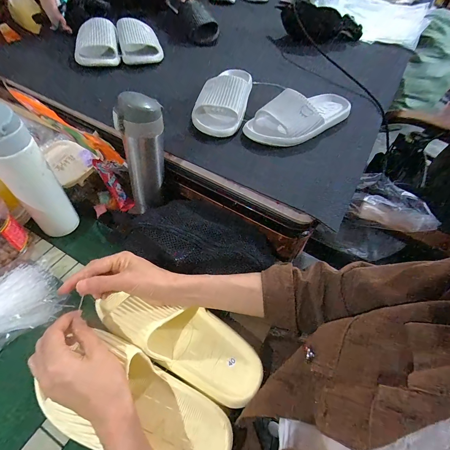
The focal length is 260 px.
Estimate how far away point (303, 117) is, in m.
0.498
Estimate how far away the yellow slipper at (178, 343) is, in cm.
36.2
